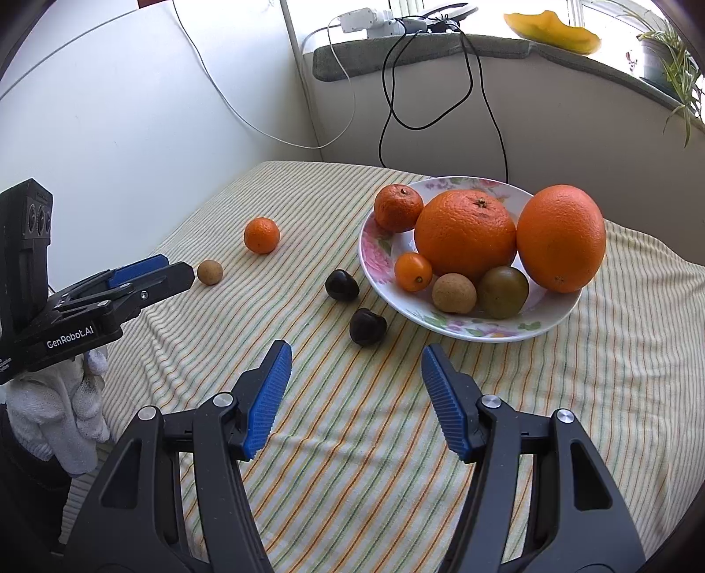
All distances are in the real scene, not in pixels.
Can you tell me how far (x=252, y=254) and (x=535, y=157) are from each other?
0.457 metres

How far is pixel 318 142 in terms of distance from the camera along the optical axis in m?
0.575

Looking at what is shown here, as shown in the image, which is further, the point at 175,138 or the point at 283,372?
the point at 175,138

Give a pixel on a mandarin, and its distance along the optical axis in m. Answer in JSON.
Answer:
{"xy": [261, 234], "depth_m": 0.248}

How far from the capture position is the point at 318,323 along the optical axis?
19.4cm

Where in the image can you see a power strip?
(365, 19)

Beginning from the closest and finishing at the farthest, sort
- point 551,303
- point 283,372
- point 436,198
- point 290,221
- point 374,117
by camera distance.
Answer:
point 283,372 < point 551,303 < point 436,198 < point 290,221 < point 374,117

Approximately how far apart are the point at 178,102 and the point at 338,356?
43.1cm

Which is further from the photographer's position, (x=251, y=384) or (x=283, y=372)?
(x=283, y=372)

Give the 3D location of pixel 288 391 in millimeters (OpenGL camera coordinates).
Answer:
(-41, -72, -158)

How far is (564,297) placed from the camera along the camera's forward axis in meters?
0.135

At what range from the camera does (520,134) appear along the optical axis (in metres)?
0.340

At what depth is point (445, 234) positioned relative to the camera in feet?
0.514

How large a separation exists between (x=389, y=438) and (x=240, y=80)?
545 mm

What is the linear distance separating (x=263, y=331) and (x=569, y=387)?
218 mm

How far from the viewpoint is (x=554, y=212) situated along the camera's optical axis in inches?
4.65

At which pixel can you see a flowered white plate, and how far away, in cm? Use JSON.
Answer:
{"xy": [383, 246], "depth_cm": 20.3}

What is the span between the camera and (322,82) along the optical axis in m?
0.447

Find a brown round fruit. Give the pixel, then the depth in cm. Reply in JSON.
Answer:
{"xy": [210, 272], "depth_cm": 23.7}

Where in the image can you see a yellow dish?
[550,26]

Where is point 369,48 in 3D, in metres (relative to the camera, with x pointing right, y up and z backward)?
(0.028, 0.408, -0.354)

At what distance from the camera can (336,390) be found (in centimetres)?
15.4
